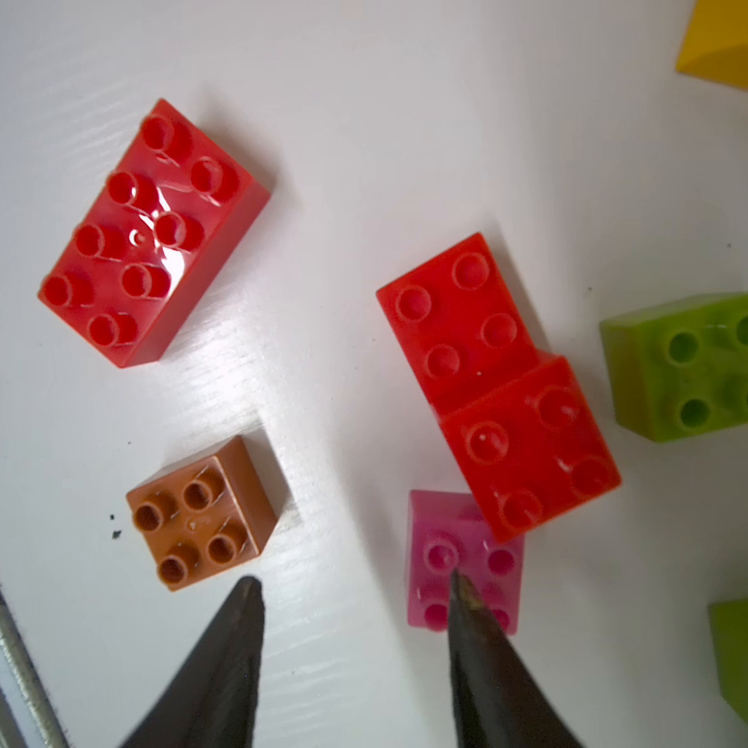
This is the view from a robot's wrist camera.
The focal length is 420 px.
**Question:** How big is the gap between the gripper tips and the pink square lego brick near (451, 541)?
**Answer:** Around 3.5cm, I'd say.

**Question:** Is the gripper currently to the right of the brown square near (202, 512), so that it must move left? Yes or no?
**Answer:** Yes.

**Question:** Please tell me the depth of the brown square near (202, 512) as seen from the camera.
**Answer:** Around 12.3cm.

